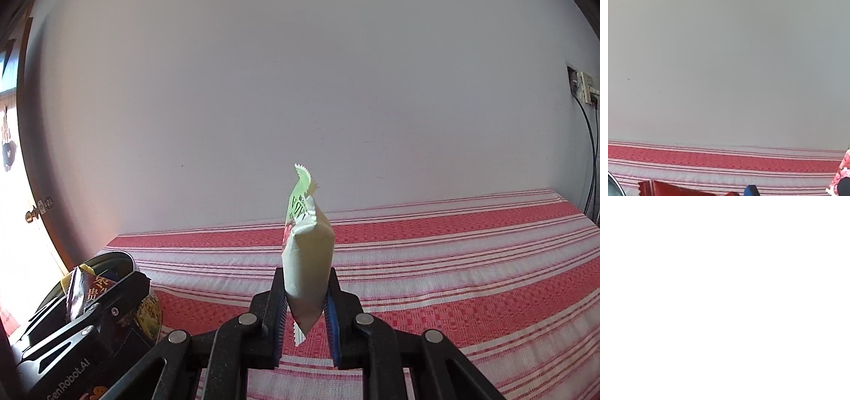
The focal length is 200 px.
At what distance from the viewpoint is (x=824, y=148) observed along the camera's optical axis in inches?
17.90

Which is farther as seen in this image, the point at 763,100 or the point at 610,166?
the point at 763,100

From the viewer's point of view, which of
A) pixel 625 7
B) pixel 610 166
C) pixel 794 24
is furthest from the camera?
pixel 794 24

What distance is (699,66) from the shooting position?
0.369 m

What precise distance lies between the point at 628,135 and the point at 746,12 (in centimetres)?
34.9

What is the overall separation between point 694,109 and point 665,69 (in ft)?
0.321

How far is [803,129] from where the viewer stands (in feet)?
1.418

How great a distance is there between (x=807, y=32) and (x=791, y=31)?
3.9 cm

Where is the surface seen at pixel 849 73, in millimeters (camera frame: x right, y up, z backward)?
(288, 75, -415)

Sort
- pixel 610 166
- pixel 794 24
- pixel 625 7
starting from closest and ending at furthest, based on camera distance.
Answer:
pixel 610 166 < pixel 625 7 < pixel 794 24

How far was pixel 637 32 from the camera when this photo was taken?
33.6 cm

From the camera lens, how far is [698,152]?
0.368m

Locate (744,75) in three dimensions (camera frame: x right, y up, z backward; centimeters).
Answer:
(3.0, 4.4, -38.5)

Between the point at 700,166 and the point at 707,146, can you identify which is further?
the point at 707,146

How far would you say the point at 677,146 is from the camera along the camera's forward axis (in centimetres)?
38.2

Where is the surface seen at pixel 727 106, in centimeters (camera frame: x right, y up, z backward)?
(-0.3, -1.7, -39.5)

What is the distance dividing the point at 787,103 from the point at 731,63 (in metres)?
0.144

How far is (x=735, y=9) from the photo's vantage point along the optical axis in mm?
352

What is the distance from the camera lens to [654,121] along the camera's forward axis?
1.250ft

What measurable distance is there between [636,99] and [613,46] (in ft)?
0.396

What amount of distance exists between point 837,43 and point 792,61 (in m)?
0.127

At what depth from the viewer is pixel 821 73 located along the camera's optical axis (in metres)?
0.406

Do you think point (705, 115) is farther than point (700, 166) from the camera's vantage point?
Yes
